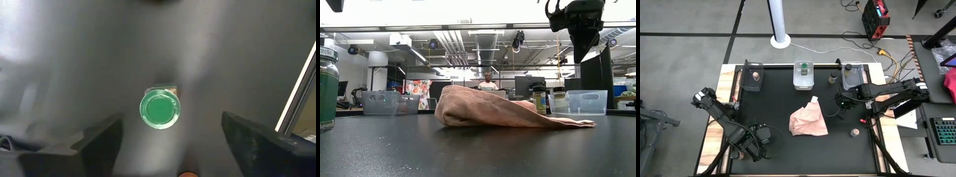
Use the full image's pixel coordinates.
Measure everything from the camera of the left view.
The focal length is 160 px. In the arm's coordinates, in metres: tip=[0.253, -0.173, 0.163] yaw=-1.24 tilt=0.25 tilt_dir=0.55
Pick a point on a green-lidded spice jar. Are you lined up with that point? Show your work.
Green-lidded spice jar: at (160, 108)
Spot straight below the gripper: (172, 102)
Error right in the picture ≈ -0.013 m
Error up in the picture ≈ -0.006 m
Picture right, in the arm's axes = (cos(yaw), sin(yaw)) = (cos(-1.24), sin(-1.24)) = (0.325, -0.946)
Picture up, in the arm's axes = (-sin(yaw), cos(yaw)) = (0.946, 0.325)
Move = error right · picture right + error up · picture up = -0.013 · (0.325, -0.946) + (-0.006) · (0.946, 0.325) = (-0.010, 0.010) m
Target = tip + move = (0.253, -0.173) + (-0.010, 0.010) = (0.243, -0.163) m
Length of the move = √((-0.010)² + 0.010²) = 0.014 m
Lined up (within 0.02 m)? 0.014 < 0.02, so yes
